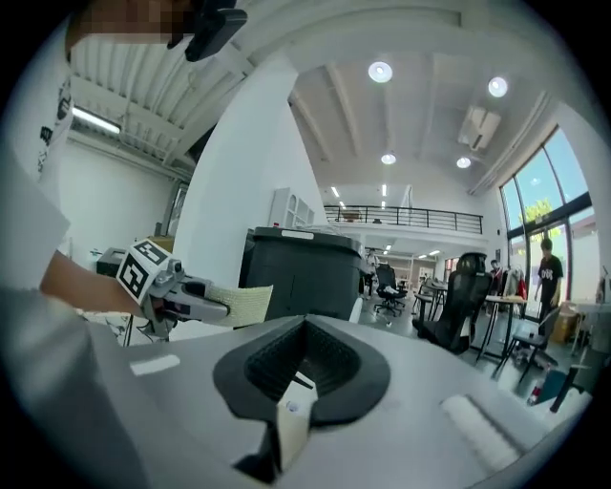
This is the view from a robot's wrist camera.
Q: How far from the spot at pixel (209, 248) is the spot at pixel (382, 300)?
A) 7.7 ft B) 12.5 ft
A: B
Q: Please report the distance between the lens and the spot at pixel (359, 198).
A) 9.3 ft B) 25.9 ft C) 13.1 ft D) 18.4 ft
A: D
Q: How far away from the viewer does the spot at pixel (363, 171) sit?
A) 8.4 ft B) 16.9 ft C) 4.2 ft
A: B
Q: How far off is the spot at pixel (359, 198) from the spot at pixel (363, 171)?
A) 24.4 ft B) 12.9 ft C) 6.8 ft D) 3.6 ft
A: D
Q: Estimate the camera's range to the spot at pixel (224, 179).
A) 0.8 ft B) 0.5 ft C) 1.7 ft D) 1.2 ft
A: C
